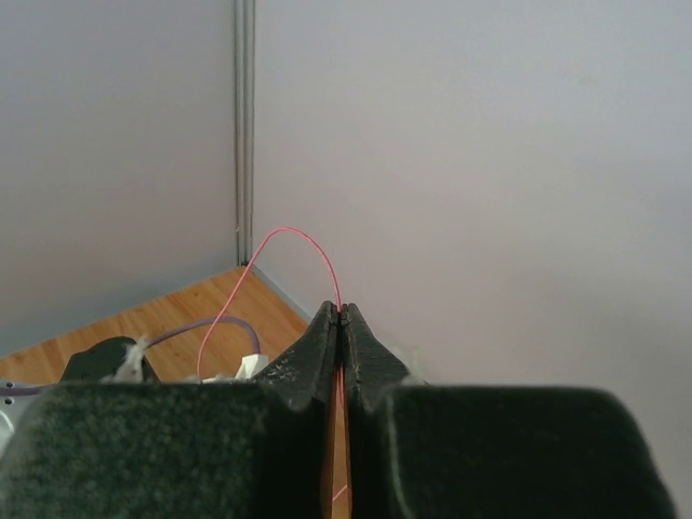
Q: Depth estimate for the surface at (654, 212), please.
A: ~0.422 metres.
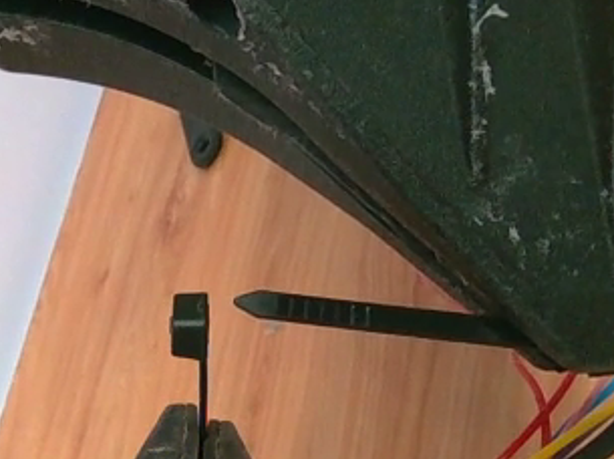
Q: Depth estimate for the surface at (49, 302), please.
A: ~0.525 metres.
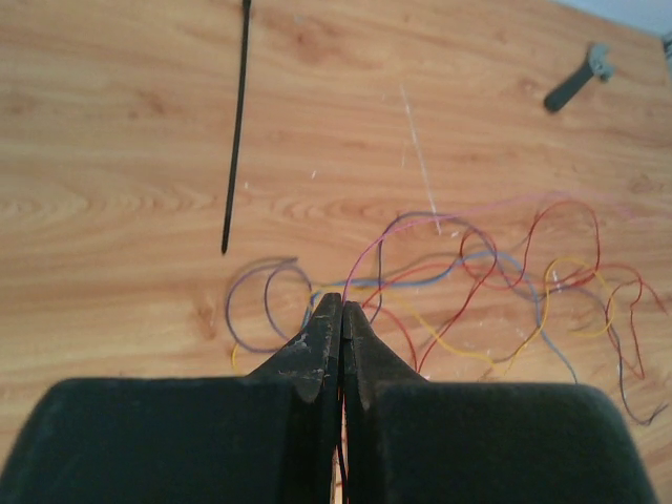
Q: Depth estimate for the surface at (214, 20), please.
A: ~0.369 metres.
